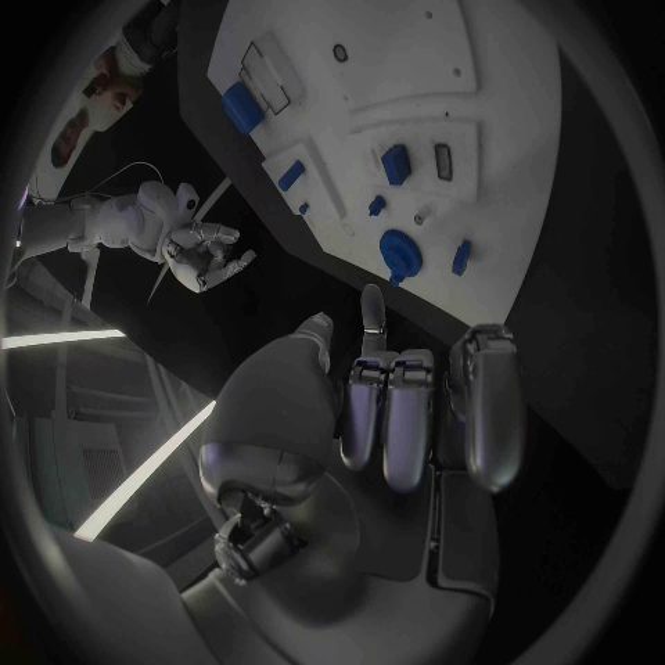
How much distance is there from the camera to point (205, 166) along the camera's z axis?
911 mm

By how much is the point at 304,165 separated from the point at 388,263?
15.7cm

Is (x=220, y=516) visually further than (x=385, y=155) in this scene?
Yes

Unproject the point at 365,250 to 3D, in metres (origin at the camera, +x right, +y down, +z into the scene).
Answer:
(0.051, -0.113, 0.306)

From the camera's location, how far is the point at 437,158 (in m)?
0.102

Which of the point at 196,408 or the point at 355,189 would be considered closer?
the point at 355,189

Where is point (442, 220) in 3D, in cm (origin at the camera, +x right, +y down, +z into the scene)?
(10.3, -8.6, 15.1)

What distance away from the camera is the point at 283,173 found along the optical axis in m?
0.256

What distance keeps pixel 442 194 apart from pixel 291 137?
0.201 metres

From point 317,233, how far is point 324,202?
14.2 cm

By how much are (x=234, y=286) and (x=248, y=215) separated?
0.390 metres

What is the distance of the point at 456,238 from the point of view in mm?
153

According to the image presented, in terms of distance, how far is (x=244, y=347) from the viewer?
1258 mm

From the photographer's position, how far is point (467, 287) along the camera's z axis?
184 millimetres

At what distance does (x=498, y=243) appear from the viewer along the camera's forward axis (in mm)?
117

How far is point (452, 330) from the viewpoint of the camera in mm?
263

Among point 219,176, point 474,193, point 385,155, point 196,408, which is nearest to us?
point 474,193

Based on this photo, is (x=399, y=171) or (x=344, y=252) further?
(x=344, y=252)

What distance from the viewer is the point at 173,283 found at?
39.64 inches

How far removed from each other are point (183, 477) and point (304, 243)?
7.535ft

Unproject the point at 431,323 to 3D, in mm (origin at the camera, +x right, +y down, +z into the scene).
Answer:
(178, -14, 320)

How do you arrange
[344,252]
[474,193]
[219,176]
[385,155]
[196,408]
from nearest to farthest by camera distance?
1. [474,193]
2. [385,155]
3. [344,252]
4. [219,176]
5. [196,408]
